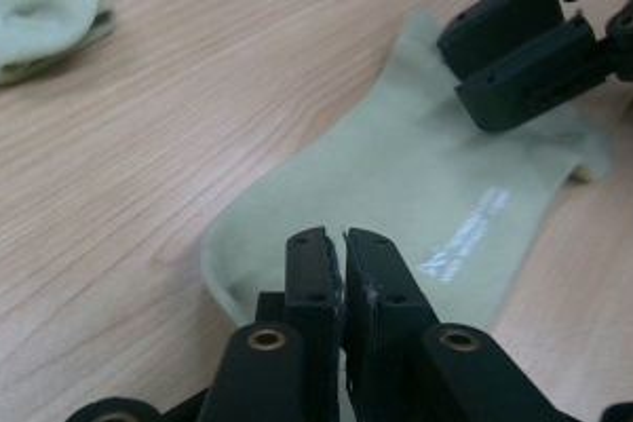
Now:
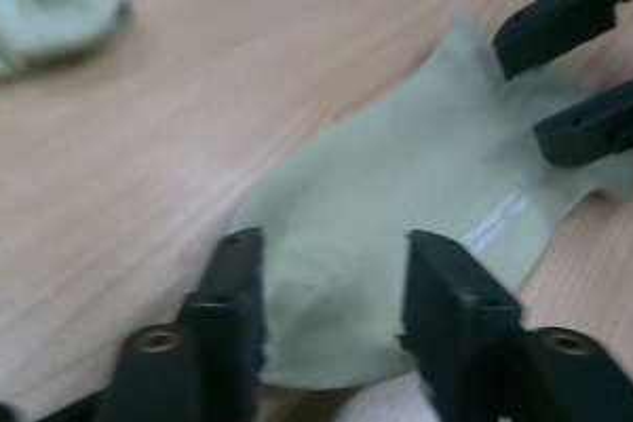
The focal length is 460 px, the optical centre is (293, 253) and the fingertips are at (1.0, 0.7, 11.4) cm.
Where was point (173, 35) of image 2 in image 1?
[154, 41]
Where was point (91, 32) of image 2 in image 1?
[70, 41]
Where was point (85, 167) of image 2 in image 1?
[65, 174]
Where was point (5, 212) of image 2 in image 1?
out of view
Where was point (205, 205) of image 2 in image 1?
[182, 209]
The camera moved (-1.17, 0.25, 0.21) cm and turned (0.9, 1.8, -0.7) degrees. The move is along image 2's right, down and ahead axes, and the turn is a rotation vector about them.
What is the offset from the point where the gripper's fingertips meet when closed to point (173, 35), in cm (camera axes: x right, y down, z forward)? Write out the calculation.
Match in image 1: (154, 41)
Lens distortion: small
Corrected for the turn = (154, 41) rotated by (-0.9, -1.8, 0.7) degrees = (142, 46)
Parallax in x = 142 - 173 = -31 px
Pixels from centre = 142 - 293 = -151 px
Depth = (focal length * move right - pixels from centre * move ahead) / parallax = (460 * (-1.17) - (-151) * 0.21) / (-31) = (-538.2 - (-31.71)) / (-31) = -506.49 / (-31) = 16.3 cm
Right of the camera = (x - centre x) * depth / focal length = (173 - 293) * 16.3 / 460 = -4.3 cm
Down from the camera = (y - centre y) * depth / focal length = (35 - 253) * 16.3 / 460 = -7.7 cm
Offset = (right, down, depth) - fingertips = (-4.3, -7.7, 16.3) - (1.0, 0.7, 11.4) = (-5.3, -8.4, 4.9) cm
Between the fingers? no
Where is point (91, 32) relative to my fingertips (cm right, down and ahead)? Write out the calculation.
Match in image 1: (70, 41)
Lens distortion: small
Corrected for the turn = (70, 41) rotated by (-0.9, -1.8, 0.7) degrees = (56, 44)
Parallax in x = 56 - 91 = -35 px
Pixels from centre = 56 - 293 = -237 px
Depth = (focal length * move right - pixels from centre * move ahead) / parallax = (460 * (-1.17) - (-237) * 0.21) / (-35) = (-538.2 - (-49.77)) / (-35) = -488.43 / (-35) = 14.0 cm
Right of the camera ~ -6.2 cm
Down from the camera ~ -6.8 cm
Offset = (right, down, depth) - fingertips = (-6.2, -6.8, 14.0) - (1.0, 0.7, 11.4) = (-7.2, -7.5, 2.6) cm
Between the fingers? no
